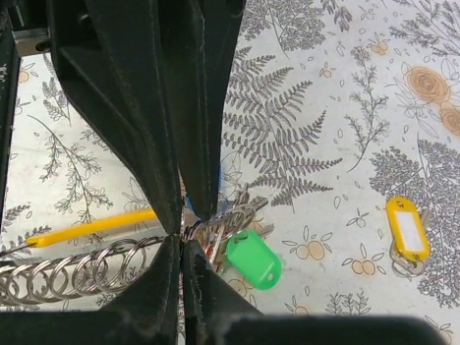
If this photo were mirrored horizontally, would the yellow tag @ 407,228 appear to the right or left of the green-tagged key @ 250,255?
left

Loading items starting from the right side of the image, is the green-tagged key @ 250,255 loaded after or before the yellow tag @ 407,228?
after

